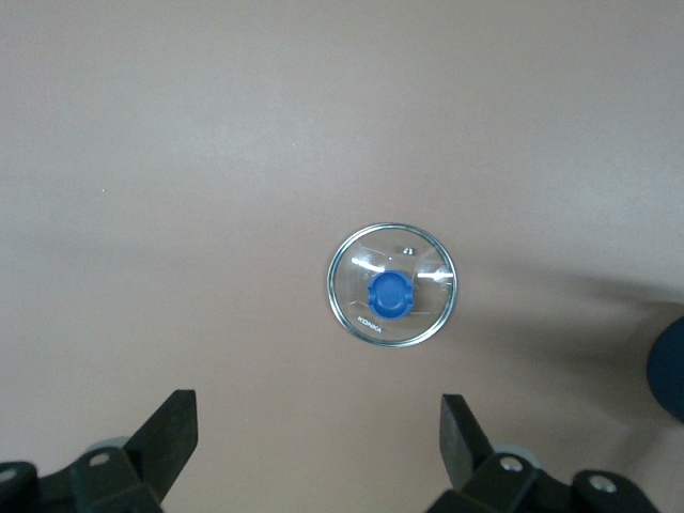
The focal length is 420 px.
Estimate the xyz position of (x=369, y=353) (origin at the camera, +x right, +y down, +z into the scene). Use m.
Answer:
(0.034, 0.130, 0.584)

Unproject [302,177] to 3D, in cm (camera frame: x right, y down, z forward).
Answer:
(-5.7, -11.2, 55.8)

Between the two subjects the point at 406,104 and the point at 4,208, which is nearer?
the point at 406,104

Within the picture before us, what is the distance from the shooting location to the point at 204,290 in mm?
597

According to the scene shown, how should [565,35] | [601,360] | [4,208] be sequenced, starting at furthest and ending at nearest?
[4,208] → [601,360] → [565,35]

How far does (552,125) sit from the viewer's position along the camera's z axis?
51.5 cm

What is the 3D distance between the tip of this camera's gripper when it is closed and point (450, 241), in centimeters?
42.2

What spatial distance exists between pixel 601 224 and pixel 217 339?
545 millimetres

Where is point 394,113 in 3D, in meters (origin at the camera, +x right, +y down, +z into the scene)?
(0.064, -0.190, 0.533)

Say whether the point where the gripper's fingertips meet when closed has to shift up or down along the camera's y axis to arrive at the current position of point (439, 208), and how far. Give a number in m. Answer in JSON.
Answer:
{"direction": "up", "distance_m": 0.131}

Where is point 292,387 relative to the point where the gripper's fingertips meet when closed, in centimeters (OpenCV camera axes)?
(-6.7, 12.2, 43.9)

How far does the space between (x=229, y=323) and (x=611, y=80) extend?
23.27 inches

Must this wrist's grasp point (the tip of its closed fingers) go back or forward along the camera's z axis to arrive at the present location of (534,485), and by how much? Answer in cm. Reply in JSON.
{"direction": "back", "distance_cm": 6.6}

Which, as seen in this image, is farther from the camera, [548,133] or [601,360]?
[601,360]

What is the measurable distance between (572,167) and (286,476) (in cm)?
59.2

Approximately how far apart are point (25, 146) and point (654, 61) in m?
0.84

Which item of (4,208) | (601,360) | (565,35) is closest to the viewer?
(565,35)

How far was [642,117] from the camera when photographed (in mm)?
502

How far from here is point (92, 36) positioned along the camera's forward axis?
1.836 ft

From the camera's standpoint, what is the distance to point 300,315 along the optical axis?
587mm

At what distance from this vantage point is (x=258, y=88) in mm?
547

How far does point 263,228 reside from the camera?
0.57 meters

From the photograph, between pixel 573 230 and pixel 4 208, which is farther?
pixel 4 208

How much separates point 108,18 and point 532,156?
0.59 metres

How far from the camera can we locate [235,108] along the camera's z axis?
55.4 centimetres

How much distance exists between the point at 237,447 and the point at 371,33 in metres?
0.61

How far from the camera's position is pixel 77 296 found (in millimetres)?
620
